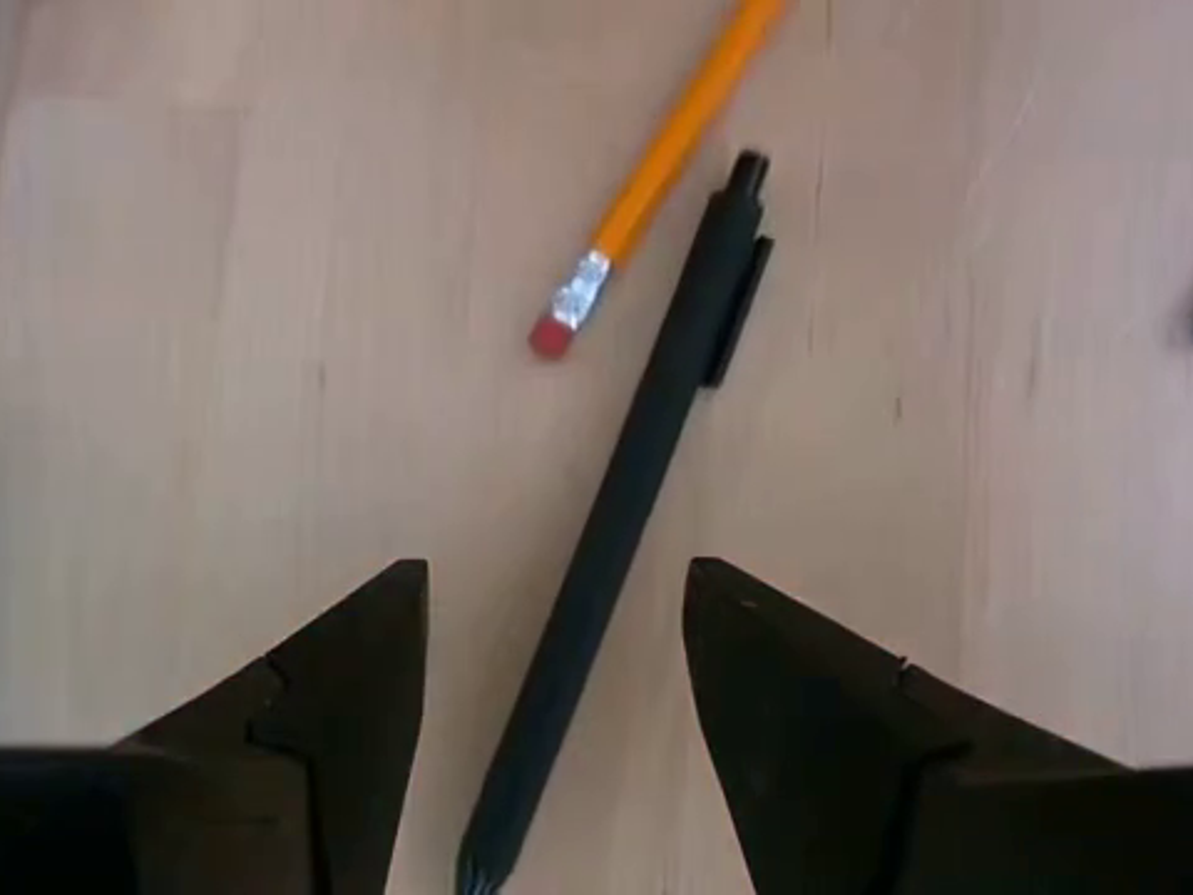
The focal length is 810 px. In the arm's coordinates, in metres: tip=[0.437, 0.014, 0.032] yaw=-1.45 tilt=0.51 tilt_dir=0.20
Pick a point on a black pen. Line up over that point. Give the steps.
Black pen: pixel (627, 498)
Where the gripper would land: (556, 593)
Gap right in the picture ≈ 0.012 m
Gap up in the picture ≈ 0.016 m
Picture right, in the arm's axes = (cos(yaw), sin(yaw)) = (cos(-1.45), sin(-1.45)) = (0.121, -0.993)
Picture up, in the arm's axes = (-sin(yaw), cos(yaw)) = (0.993, 0.121)
Move = gap right × picture right + gap up × picture up = 0.012 × (0.121, -0.993) + 0.016 × (0.993, 0.121) = (0.017, -0.010) m
Goal = tip + move = (0.437, 0.014) + (0.017, -0.010) = (0.454, 0.004) m
Length of the move = √(0.017² + (-0.010)²) = 0.01972 m
Lined up to begin with (within 0.02 m)? 0.01972 < 0.02, so yes
